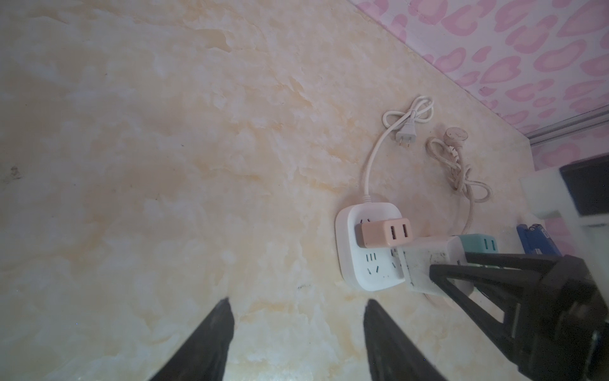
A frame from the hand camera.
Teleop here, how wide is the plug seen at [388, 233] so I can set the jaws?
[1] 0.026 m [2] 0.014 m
1
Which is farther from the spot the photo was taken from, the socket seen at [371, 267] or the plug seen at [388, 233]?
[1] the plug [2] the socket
2
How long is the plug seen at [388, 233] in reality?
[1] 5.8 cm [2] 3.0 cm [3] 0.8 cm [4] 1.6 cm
1
